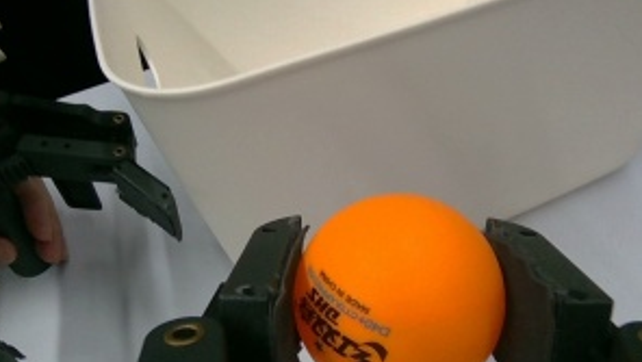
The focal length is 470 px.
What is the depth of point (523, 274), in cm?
7.7
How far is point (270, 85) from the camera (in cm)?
13.6
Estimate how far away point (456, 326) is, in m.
0.07
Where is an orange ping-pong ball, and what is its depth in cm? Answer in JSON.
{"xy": [397, 293], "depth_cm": 6.3}
